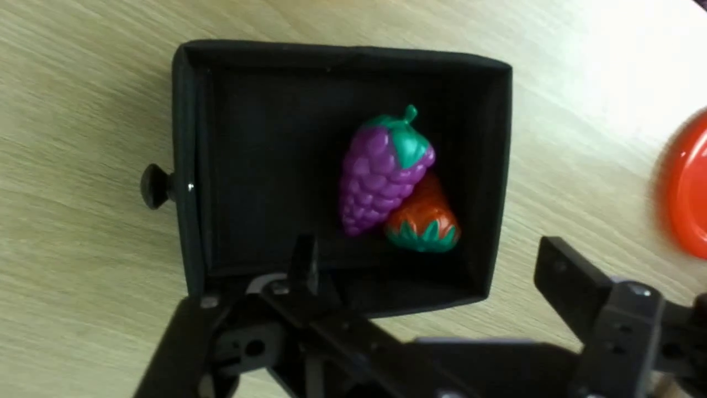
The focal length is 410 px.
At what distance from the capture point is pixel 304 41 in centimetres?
24.2

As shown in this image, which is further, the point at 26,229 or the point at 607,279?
the point at 26,229

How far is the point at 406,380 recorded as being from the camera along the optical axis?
0.073m

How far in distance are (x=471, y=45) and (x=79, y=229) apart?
0.879ft

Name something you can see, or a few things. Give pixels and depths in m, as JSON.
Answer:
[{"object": "black box", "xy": [265, 155], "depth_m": 0.249}, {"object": "strawberry", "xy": [425, 218], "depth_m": 0.233}]

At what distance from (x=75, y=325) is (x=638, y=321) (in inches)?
11.36

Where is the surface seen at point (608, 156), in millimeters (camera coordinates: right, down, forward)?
(198, -35, 314)

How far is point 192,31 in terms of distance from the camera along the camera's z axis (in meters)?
0.227

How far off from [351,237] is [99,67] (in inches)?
6.92

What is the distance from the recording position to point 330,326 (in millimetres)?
91

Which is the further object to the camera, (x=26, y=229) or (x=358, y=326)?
(x=26, y=229)

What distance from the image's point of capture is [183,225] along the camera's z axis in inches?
7.61

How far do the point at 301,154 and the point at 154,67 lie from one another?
9.5cm

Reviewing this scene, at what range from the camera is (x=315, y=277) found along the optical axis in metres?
0.134

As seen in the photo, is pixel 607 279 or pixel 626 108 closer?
pixel 607 279

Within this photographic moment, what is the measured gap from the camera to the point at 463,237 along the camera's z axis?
0.252m

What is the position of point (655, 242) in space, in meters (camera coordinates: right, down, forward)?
(0.257, 0.035, 0.346)

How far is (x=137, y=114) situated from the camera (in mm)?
231
